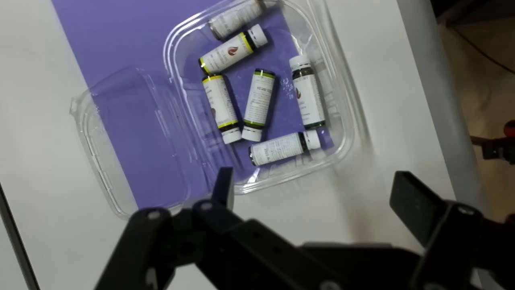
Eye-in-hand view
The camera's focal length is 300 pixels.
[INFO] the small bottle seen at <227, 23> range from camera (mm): 321
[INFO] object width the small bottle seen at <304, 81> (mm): 23
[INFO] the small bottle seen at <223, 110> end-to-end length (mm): 79
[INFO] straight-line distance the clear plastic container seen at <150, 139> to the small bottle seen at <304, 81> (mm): 204
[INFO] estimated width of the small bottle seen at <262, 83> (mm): 23
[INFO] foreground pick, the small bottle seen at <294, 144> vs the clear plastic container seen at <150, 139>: small bottle
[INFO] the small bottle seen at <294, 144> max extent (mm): 78
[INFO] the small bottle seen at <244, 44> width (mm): 24
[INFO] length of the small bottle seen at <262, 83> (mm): 77
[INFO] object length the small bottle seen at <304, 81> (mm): 79
